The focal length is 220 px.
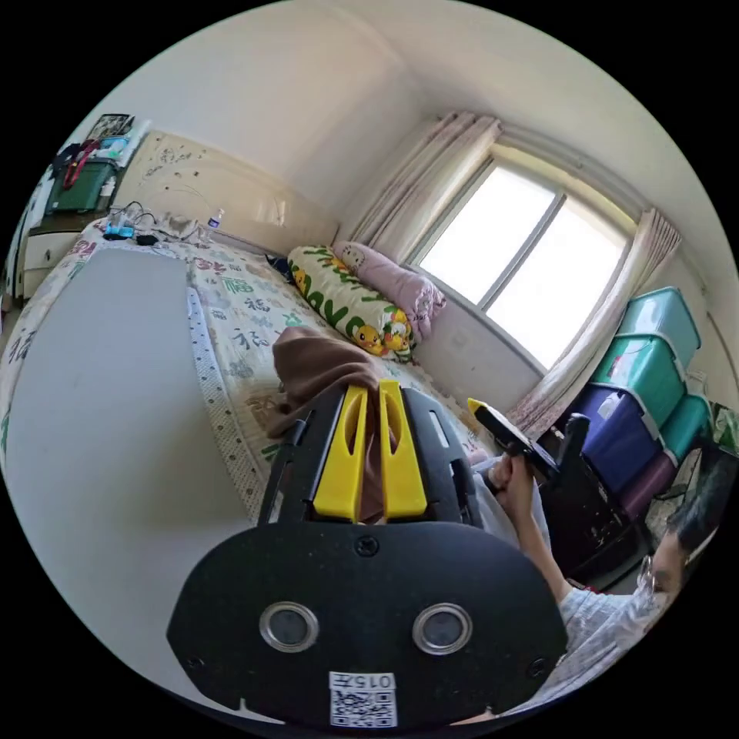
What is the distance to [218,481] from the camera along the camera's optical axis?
0.734ft

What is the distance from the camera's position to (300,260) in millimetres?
1145

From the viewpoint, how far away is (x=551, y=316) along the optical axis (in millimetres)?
1109

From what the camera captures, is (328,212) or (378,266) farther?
(328,212)

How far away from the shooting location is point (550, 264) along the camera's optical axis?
1.058m

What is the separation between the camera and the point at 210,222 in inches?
29.98

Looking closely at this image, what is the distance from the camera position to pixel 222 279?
689 millimetres

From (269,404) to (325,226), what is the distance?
1850mm

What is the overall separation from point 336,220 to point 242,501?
2119mm

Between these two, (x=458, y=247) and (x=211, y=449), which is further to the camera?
(x=458, y=247)

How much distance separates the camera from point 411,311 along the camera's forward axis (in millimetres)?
1048

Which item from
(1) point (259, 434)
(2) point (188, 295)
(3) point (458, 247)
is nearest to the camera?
(1) point (259, 434)

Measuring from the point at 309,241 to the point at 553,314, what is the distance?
1.960 meters

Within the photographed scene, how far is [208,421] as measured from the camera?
0.280 m

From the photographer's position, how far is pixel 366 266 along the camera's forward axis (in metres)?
1.118

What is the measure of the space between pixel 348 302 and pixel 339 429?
96.4cm

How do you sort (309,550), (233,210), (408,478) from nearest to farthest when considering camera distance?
(309,550), (408,478), (233,210)

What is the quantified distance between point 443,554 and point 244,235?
1.792 meters

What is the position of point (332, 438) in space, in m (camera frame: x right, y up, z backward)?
(-0.017, -0.025, -0.086)

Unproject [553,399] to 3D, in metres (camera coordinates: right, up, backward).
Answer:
(0.928, -0.112, -0.873)

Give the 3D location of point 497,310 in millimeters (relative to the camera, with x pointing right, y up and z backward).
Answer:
(870, 466, -1323)

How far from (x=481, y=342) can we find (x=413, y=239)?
35.29 inches
